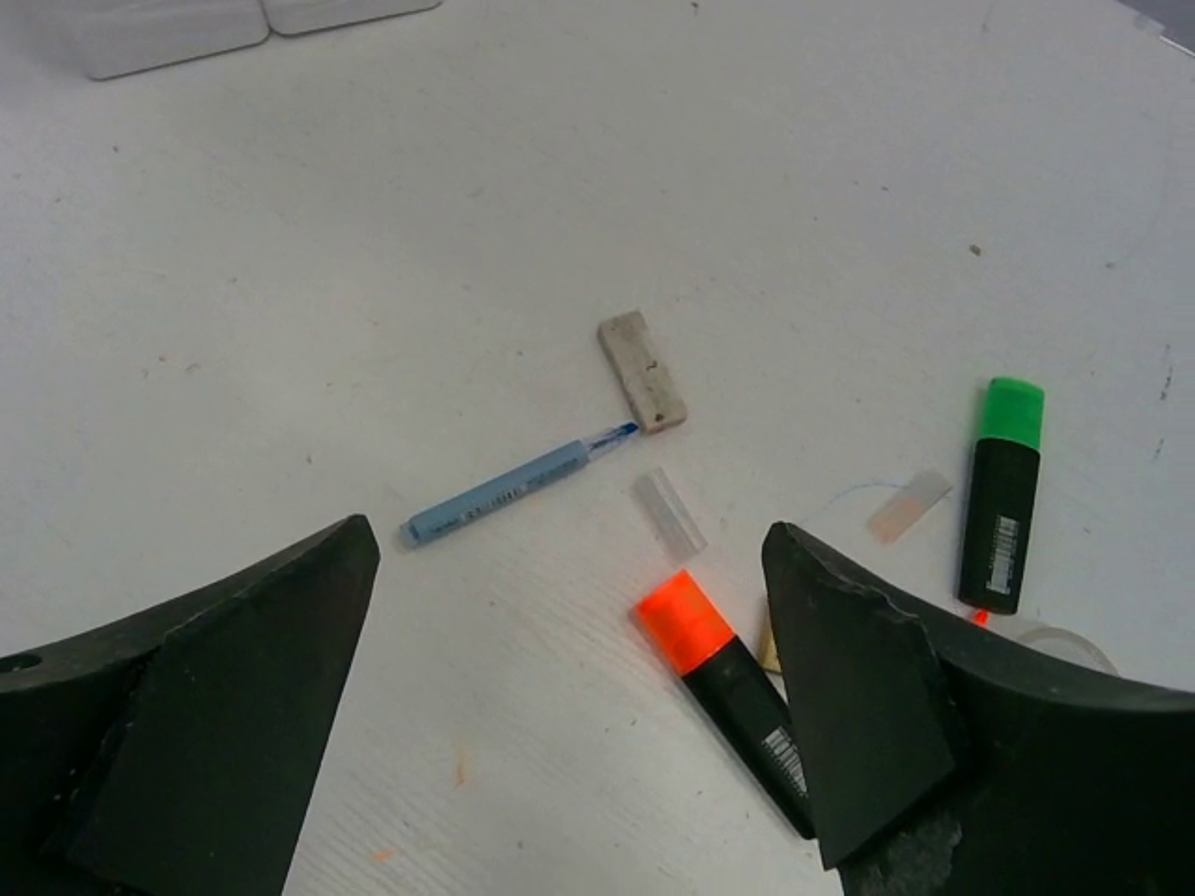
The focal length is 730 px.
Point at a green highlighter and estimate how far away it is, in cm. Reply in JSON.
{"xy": [1005, 462], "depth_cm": 31.2}
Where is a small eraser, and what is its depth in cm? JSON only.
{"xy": [645, 378], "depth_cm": 31.4}
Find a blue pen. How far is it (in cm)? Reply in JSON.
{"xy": [505, 490], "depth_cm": 29.7}
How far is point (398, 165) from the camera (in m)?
0.354
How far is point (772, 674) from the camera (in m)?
0.285
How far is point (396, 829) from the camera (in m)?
0.256
